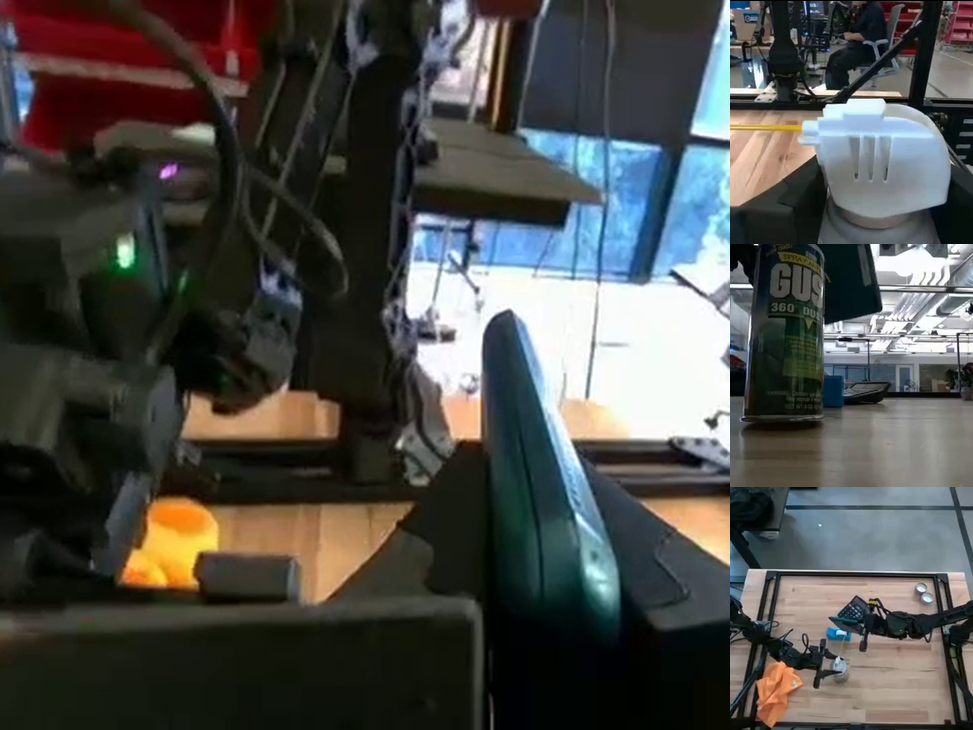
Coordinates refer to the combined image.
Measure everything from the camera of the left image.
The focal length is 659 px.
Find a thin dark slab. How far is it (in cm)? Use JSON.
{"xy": [526, 487], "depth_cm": 7.8}
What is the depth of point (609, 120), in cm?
345.6
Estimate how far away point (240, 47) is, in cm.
225.0
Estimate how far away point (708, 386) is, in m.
2.943
